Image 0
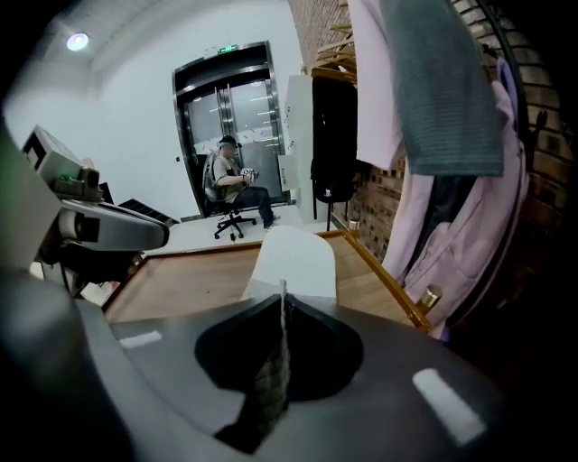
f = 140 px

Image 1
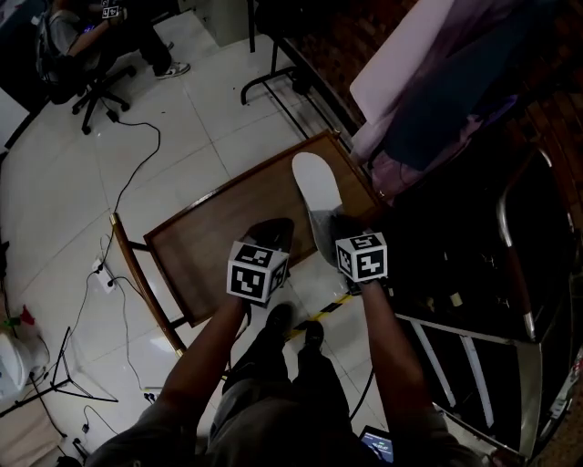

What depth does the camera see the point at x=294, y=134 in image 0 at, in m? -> 1.44 m
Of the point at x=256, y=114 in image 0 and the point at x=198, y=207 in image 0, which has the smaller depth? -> the point at x=256, y=114 in image 0
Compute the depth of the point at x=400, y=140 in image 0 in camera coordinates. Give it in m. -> 0.16 m
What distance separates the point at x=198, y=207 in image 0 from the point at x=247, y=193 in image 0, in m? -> 1.72 m
